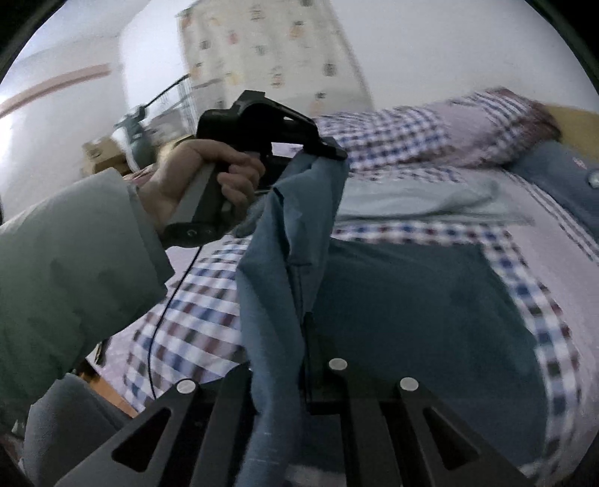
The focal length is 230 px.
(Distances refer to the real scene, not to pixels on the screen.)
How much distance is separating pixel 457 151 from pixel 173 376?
1.067m

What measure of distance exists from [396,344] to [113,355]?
0.527 metres

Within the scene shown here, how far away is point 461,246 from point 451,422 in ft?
1.322

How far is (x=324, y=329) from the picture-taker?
27.5 centimetres

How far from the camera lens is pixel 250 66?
1.110 m

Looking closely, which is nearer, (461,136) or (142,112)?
(461,136)

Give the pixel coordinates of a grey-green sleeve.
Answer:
[67,262]

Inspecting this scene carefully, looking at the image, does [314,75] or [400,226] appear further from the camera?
[314,75]

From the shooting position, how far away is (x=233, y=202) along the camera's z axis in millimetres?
176

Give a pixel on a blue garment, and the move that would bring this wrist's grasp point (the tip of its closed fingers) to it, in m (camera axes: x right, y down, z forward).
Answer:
(412, 307), offset (0.148, 0.026, 0.134)

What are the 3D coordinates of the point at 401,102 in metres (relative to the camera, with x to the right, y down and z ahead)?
(0.597, -0.881, 0.977)

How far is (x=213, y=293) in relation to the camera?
1.300 feet

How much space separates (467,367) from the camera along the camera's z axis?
0.569ft

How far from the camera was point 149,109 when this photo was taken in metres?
1.314

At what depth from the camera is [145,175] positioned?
1.147 m

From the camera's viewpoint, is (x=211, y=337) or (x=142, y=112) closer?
(x=211, y=337)

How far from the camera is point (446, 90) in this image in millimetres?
813

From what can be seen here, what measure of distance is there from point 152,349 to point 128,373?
8.3 centimetres

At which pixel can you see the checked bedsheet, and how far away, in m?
(195,300), 0.395 m

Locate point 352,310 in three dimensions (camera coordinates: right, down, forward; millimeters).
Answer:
(74, 67, 287)
